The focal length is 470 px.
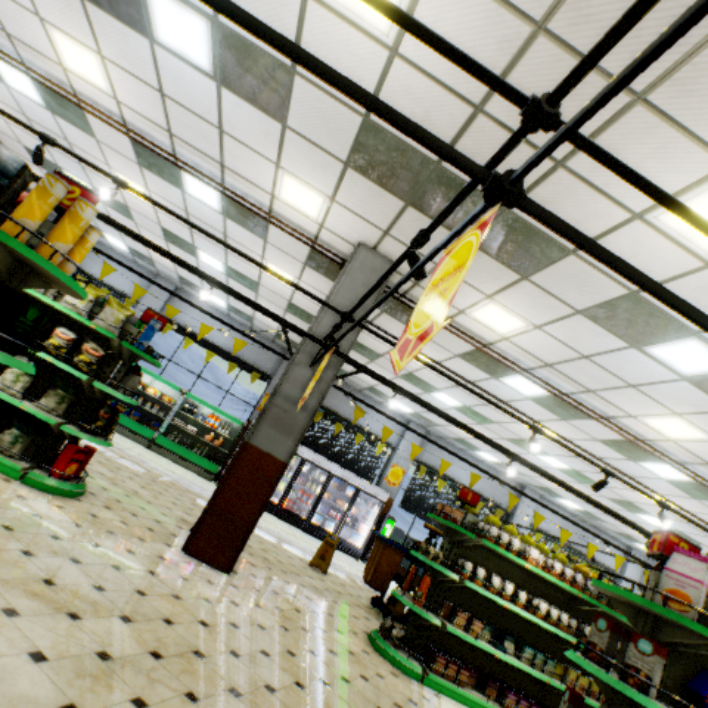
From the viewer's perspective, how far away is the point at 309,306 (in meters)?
11.3

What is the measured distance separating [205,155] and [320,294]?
12.5 ft

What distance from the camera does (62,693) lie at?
2.48 m

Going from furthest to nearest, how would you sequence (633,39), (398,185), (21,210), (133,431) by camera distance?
(133,431), (398,185), (633,39), (21,210)

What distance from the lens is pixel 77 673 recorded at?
106 inches

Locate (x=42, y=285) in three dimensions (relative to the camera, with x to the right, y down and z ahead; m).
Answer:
(-2.24, -0.50, 3.34)

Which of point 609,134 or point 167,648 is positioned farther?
point 609,134

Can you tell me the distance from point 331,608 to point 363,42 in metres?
7.37

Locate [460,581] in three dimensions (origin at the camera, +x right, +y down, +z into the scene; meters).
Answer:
(1.44, 3.06, 6.44)

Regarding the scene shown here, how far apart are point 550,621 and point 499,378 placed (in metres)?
4.38

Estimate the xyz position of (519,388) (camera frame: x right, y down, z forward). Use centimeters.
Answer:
(334, 69, 958)

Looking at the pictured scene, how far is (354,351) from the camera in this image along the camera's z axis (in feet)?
42.3

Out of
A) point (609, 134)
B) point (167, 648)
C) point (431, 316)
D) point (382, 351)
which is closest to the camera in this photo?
point (431, 316)

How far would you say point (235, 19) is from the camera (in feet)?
5.78

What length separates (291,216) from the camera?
763 cm

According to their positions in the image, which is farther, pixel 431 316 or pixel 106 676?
pixel 106 676

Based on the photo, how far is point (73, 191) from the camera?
3.10m

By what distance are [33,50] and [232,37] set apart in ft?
13.9

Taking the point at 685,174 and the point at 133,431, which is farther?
the point at 133,431

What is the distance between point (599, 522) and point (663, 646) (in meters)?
16.3

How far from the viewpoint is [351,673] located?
16.6 ft

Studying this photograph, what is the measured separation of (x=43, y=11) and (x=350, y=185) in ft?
14.6

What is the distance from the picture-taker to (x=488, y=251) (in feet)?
19.6
